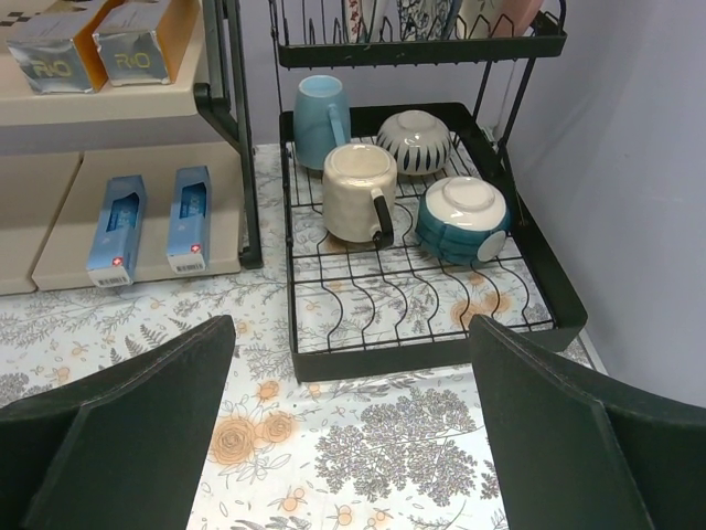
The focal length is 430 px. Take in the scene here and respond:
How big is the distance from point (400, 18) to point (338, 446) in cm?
39.6

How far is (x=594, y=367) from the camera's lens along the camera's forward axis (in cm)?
46.6

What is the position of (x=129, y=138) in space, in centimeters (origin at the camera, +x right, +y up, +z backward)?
(-35.0, 20.5, -67.2)

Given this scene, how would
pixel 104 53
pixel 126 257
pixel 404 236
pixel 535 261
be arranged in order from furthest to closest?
pixel 404 236 → pixel 535 261 → pixel 126 257 → pixel 104 53

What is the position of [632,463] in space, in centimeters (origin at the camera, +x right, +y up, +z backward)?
(4.0, -2.8, -6.1)

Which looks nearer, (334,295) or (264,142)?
(334,295)

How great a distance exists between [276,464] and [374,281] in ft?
0.754

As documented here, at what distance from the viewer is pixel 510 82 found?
0.670m

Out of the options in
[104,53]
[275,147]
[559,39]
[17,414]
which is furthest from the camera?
[275,147]

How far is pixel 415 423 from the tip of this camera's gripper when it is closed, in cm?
29.8

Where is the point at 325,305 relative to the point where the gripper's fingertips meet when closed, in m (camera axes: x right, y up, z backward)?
(-0.030, -0.021, -0.348)

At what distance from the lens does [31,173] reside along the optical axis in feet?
1.949

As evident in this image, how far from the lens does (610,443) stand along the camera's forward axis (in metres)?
0.067

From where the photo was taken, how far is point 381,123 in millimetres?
657

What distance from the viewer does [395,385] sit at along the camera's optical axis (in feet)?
1.430

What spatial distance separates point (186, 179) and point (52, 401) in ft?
1.681

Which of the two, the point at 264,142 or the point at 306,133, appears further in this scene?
the point at 264,142

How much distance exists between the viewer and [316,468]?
0.383 m

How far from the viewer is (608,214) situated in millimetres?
470

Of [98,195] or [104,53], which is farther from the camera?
[98,195]

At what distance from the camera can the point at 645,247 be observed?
42.1 centimetres

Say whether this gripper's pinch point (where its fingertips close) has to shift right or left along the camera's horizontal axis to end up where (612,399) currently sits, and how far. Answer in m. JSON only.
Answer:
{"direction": "right", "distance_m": 0.047}

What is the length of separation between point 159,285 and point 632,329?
1.720 ft

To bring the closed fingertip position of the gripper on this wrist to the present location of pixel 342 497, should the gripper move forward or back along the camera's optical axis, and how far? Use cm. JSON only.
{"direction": "forward", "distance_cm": 22.0}

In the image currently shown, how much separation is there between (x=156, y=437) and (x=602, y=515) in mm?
88

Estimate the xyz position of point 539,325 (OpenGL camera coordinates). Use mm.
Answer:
(207, -61, -479)

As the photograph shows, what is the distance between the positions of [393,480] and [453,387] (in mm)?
111
